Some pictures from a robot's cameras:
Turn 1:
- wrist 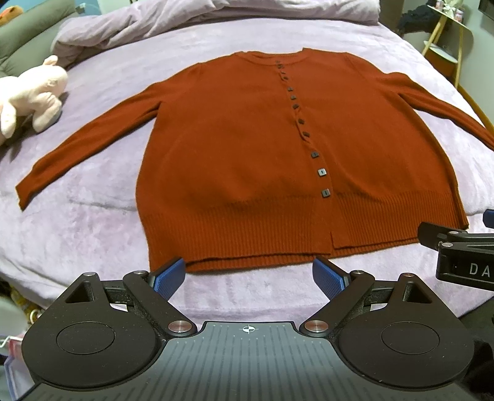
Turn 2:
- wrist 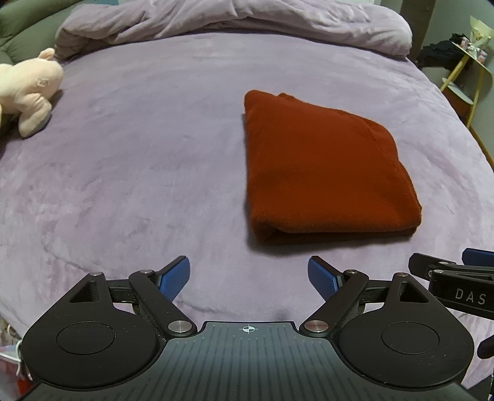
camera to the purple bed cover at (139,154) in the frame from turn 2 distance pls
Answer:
33.2 cm
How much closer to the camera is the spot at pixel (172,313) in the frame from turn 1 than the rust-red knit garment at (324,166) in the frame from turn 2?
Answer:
18.6 cm
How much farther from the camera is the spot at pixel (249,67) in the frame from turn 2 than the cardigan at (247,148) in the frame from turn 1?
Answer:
18.9 cm
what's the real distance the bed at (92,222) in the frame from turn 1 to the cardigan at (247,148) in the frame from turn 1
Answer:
25.2 cm
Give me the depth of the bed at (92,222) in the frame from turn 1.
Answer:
28.7 cm
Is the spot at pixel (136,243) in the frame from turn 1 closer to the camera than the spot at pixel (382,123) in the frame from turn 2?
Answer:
Yes
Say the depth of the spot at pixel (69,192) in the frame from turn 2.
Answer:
28.9 cm
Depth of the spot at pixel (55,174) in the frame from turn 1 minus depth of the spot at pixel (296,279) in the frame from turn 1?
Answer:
9.5 cm
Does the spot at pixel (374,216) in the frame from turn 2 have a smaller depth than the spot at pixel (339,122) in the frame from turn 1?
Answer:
Yes
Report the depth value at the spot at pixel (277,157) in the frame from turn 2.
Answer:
25.9 cm
